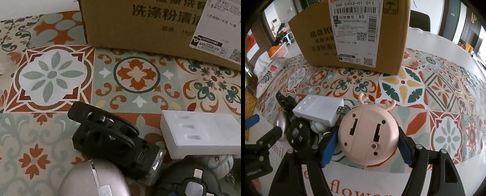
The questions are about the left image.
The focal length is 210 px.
Between the patterned mat at (49, 79) and the white USB block at (205, 135), the one that comes first in depth is the white USB block.
The segment joining the patterned mat at (49, 79) and the white USB block at (205, 135) has a length of 0.166 meters.
The distance from the camera to pixel (105, 30) is 0.220 meters.
The distance from the camera to pixel (97, 109) comes out to 0.140 meters.
Depth-wise, of pixel (159, 100) and pixel (57, 184), the nearer is pixel (57, 184).
Checking pixel (116, 29) against pixel (131, 127), the farther from the camera turns out to be pixel (116, 29).
From where the picture was taken, pixel (147, 154) is about 0.147 meters away.
